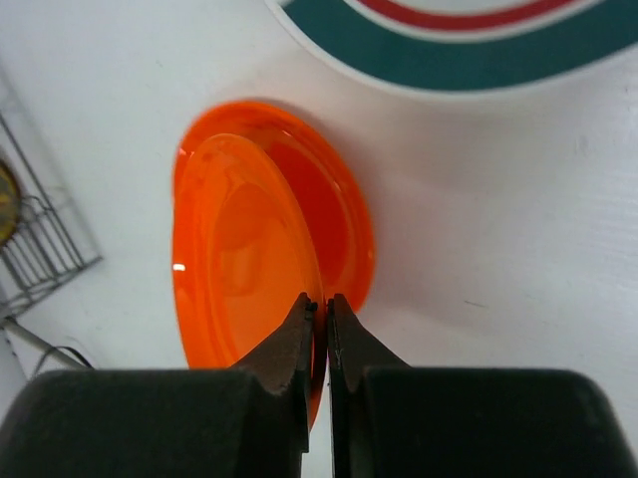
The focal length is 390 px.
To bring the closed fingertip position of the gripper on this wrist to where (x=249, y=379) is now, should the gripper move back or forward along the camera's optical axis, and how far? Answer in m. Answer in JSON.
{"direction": "back", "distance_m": 0.114}

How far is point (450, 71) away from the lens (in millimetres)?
157

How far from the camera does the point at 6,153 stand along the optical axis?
40.8 cm

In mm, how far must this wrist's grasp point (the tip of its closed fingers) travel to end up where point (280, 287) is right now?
58

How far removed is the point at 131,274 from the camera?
0.372 metres

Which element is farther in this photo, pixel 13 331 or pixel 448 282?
pixel 13 331

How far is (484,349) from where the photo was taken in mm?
204

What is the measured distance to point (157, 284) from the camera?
1.161 feet

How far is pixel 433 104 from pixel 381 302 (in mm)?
112

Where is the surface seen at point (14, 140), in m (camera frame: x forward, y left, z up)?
(0.391, 0.312, 0.102)

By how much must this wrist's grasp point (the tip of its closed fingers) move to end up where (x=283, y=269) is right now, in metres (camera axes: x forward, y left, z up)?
(0.052, 0.019, 0.009)

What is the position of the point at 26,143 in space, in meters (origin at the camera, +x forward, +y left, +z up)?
(0.382, 0.293, 0.096)

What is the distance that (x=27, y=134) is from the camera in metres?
0.373

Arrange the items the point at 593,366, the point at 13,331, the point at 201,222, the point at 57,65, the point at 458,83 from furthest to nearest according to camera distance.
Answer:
the point at 13,331, the point at 57,65, the point at 201,222, the point at 593,366, the point at 458,83

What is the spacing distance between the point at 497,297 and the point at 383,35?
13.1 cm

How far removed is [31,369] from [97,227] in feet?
1.590

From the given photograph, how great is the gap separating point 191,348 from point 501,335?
178 mm

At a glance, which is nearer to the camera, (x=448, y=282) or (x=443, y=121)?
(x=443, y=121)

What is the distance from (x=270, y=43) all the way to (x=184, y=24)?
0.063m

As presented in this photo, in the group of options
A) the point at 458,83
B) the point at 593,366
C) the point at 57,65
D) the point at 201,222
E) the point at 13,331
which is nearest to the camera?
the point at 458,83

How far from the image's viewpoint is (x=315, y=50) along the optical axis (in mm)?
188

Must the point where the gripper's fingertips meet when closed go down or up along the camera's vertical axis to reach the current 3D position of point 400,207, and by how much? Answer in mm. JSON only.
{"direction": "up", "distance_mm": 40}

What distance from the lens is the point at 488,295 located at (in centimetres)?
19.1

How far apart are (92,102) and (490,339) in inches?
12.76

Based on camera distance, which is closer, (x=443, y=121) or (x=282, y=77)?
(x=443, y=121)

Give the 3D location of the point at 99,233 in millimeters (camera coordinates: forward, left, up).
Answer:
(374, 216, 8)

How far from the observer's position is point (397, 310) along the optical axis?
22.4cm
